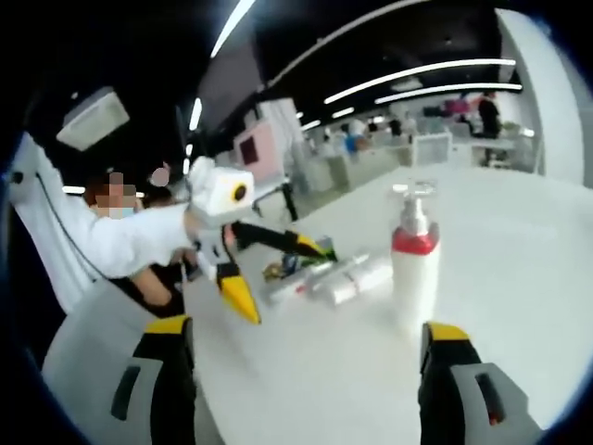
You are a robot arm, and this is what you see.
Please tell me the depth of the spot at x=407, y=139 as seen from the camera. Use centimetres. 221.6 centimetres.
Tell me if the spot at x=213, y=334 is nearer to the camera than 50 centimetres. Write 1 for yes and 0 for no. 1
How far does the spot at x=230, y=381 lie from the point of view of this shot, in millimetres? 182 millimetres.
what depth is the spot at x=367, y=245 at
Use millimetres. 393 millimetres.
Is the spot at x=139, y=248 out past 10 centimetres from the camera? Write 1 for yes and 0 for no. 1
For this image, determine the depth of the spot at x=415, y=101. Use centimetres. 279.8 centimetres.
